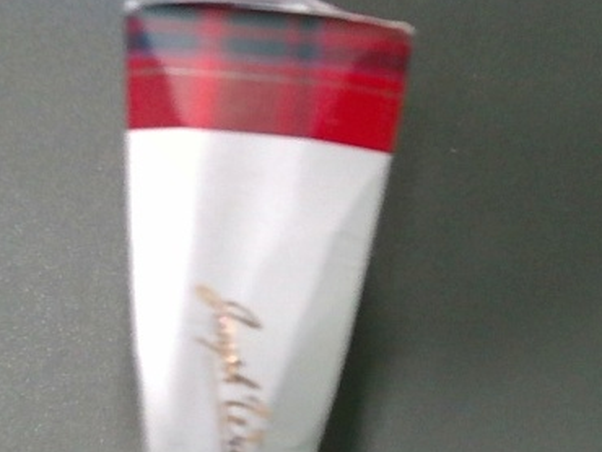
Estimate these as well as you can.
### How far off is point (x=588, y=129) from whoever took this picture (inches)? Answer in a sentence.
Point (x=588, y=129) sits 7.9 inches from the camera.

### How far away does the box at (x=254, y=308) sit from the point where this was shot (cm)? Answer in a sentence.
The range from the camera to the box at (x=254, y=308) is 10.6 centimetres.

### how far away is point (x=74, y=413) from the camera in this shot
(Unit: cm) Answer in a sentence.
From the lens, point (x=74, y=413) is about 18.7 centimetres away.

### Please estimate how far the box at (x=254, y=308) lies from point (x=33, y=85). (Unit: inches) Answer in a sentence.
A string stretched from the box at (x=254, y=308) to point (x=33, y=85) would measure 4.6 inches.

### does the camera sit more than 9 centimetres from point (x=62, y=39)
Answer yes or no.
yes

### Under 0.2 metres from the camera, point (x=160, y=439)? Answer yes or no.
yes

